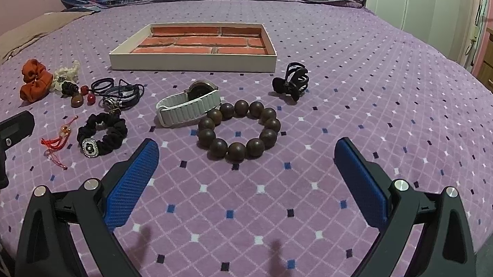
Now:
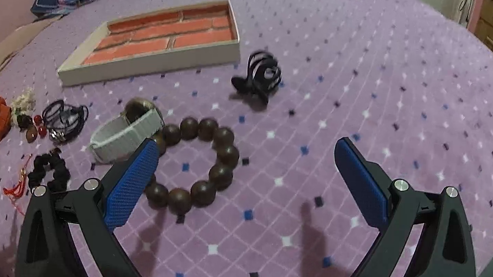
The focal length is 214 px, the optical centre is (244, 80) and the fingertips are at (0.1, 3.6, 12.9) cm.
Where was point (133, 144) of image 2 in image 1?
[197, 114]
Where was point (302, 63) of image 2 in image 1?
[322, 79]
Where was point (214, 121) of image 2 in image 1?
[261, 104]
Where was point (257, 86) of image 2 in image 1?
[292, 86]
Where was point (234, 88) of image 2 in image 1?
[272, 88]
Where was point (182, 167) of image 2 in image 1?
[235, 134]
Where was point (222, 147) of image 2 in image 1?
[269, 119]
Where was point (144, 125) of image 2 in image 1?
[209, 99]
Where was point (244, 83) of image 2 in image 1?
[283, 83]
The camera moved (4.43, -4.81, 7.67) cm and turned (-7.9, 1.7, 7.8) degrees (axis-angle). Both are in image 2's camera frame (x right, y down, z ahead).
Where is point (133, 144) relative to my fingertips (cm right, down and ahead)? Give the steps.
In image 1: (197, 114)
Lens distortion: too large to triangulate
Estimated depth ≈ 17.5 cm
Right of the camera ≈ -10.5 cm
Down from the camera ≈ 6.0 cm
From the fingertips = (right, down, depth) - fingertips = (-10.5, 6.0, 17.5) - (0.1, 3.6, 12.9) = (-10.6, 2.4, 4.6) cm
If I closed now, would that point be between the fingertips? no
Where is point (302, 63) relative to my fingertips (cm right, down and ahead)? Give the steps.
In image 1: (322, 79)
Lens distortion: small
With the camera's turn undone = (322, 79) rotated by (7.9, -1.7, -7.8) degrees = (313, 39)
Disparity in y = 39 - 63 = -24 px
Pixels from centre = 39 - 80 = -41 px
Depth = (focal length · move down - pixels from centre · move ahead) / disparity = (214 · (-4.81) - (-41) · 7.67) / (-24) = (-1029.34 - (-314.47)) / (-24) = -714.87 / (-24) = 29.8 cm
Right of the camera ≈ 8.3 cm
Down from the camera ≈ -2.4 cm
From the fingertips = (right, down, depth) - fingertips = (8.3, -2.4, 29.8) - (0.1, 3.6, 12.9) = (8.2, -6.0, 16.9) cm
If I closed now, would that point be between the fingertips? no
